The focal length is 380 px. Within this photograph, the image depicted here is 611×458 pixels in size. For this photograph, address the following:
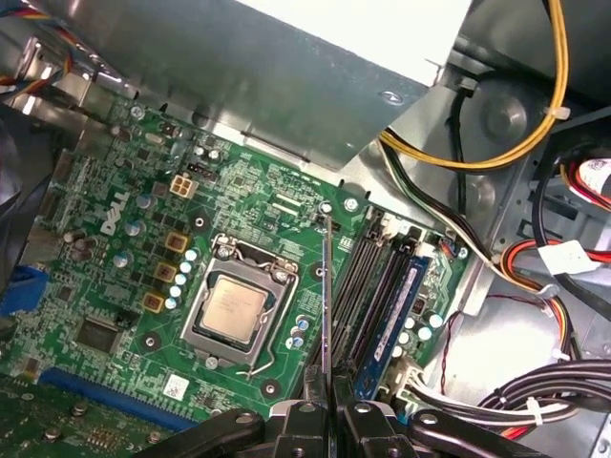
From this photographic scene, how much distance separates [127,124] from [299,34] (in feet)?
0.552

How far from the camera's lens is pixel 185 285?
215 millimetres

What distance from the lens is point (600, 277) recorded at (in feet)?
0.484

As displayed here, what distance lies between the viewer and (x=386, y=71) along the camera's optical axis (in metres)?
0.080

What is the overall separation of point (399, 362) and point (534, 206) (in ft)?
0.359

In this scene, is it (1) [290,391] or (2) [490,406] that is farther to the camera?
(1) [290,391]

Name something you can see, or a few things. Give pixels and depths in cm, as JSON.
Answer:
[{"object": "motherboard", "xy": [115, 220], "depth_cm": 21.6}, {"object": "CPU", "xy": [233, 310], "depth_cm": 21.4}]

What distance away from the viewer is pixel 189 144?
0.216 m

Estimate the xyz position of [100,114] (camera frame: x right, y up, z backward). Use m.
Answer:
(-0.111, 0.065, -0.205)

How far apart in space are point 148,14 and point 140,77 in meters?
0.096

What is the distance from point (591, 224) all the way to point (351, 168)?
0.155 m

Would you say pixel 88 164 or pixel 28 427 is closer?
pixel 28 427

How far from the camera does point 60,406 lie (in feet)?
0.627

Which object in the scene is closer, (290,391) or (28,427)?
(28,427)

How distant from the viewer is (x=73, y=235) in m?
0.206

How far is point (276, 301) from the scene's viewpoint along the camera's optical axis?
21.5cm

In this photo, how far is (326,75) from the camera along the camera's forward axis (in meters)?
0.096

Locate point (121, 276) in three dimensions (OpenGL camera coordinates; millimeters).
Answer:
(-105, -24, -217)
